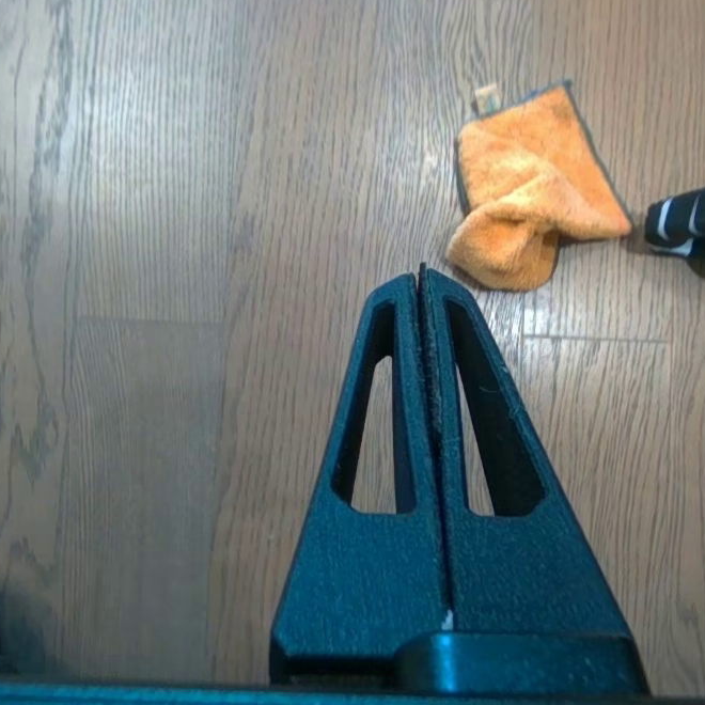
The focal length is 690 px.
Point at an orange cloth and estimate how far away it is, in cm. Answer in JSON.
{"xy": [537, 188], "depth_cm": 51.4}
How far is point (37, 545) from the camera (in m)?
0.565
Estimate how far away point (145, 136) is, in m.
0.587
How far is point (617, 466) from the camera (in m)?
0.562
